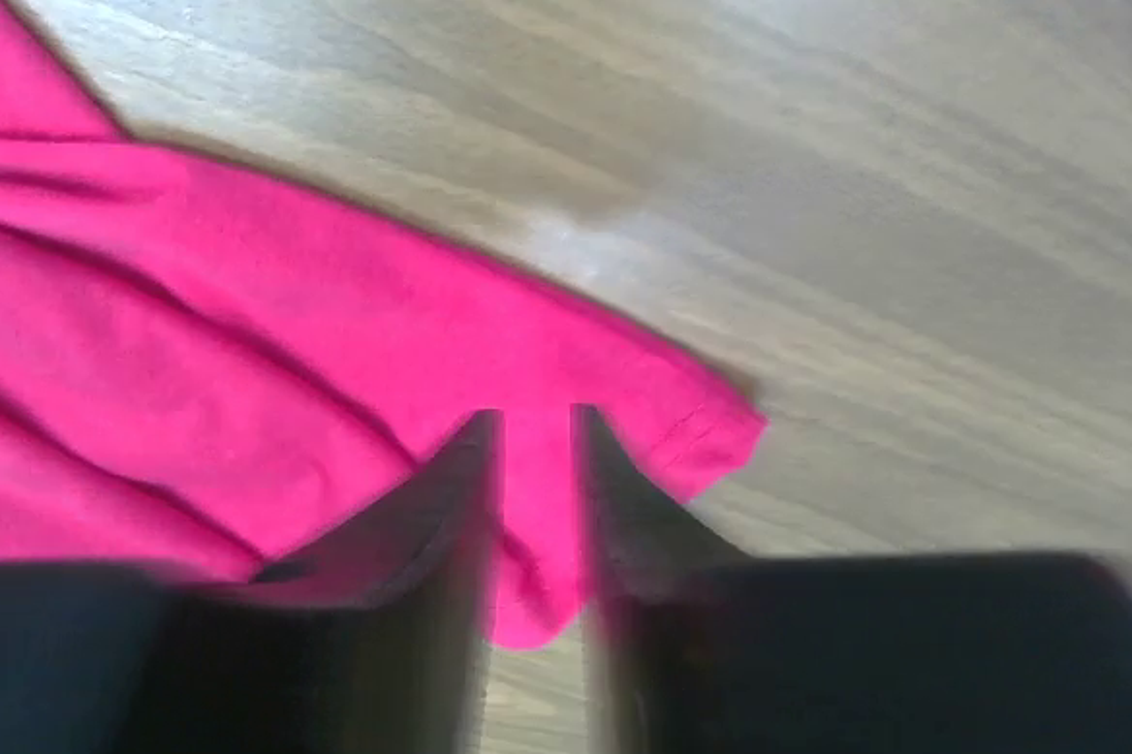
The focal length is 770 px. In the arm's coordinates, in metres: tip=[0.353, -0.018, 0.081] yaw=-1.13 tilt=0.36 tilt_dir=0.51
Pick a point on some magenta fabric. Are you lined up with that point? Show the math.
Magenta fabric: pixel (231, 320)
Where the gripper would land: (546, 294)
Offset right in the picture ≈ -0.083 m
Offset up in the picture ≈ -0.007 m
Picture right, in the arm's axes = (cos(yaw), sin(yaw)) = (cos(-1.13), sin(-1.13)) = (0.427, -0.904)
Picture up, in the arm's axes = (-sin(yaw), cos(yaw)) = (0.904, 0.427)
Move = offset right × picture right + offset up × picture up = -0.083 × (0.427, -0.904) + (-0.007) × (0.904, 0.427) = (-0.042, 0.072) m
Target = tip + move = (0.353, -0.018) + (-0.042, 0.072) = (0.311, 0.054) m
Length of the move = √((-0.042)² + 0.072²) = 0.083 m
Lined up (within 0.02 m)? 0.083 ≥ 0.02, so no
